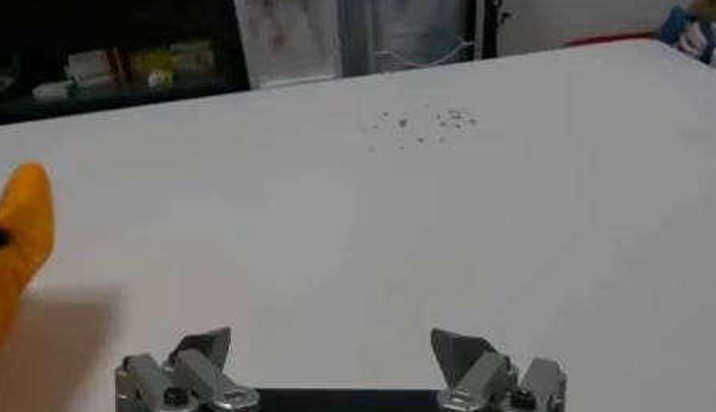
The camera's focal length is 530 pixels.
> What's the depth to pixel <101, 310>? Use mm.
351 millimeters
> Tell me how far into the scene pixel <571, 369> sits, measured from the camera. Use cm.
28.8 centimeters
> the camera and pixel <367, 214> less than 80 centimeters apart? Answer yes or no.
Yes
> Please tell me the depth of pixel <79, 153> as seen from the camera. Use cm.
56.6 centimeters
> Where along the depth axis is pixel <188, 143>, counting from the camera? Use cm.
56.0 centimeters
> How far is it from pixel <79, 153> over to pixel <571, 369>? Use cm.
53.1 centimeters
